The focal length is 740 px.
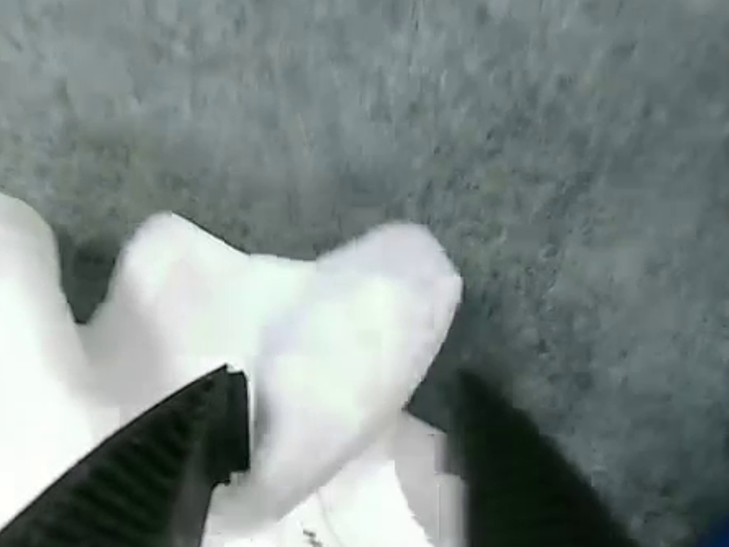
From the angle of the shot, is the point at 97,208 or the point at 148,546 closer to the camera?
the point at 148,546

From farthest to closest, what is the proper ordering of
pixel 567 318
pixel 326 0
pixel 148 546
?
pixel 567 318, pixel 326 0, pixel 148 546

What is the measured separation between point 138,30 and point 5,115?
1.60 inches

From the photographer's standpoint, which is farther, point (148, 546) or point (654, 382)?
point (654, 382)

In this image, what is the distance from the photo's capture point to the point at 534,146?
0.189 m

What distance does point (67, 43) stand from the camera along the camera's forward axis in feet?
0.584

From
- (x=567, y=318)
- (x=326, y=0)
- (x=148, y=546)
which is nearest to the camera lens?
(x=148, y=546)

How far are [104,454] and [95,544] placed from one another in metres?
0.019

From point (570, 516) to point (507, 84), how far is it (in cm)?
11.7

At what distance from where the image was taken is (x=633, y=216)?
0.639 feet

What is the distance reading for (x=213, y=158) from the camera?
0.612 ft

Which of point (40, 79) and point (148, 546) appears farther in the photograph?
point (40, 79)

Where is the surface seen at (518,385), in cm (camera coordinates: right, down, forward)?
(4.1, 3.0, 20.5)

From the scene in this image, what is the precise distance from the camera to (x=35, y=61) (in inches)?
7.04

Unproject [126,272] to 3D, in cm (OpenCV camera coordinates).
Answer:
(-6.0, 0.0, 18.5)

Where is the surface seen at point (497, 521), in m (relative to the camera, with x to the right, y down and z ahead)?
(0.017, 0.031, 0.096)

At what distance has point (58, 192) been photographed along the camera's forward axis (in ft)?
0.615

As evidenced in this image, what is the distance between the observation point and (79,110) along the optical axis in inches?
7.17

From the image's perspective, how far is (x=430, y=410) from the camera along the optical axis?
205 mm

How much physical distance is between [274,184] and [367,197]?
0.024 metres

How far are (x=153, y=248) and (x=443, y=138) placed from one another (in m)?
0.078

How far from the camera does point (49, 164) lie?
18.5 cm

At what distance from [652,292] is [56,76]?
16.0cm
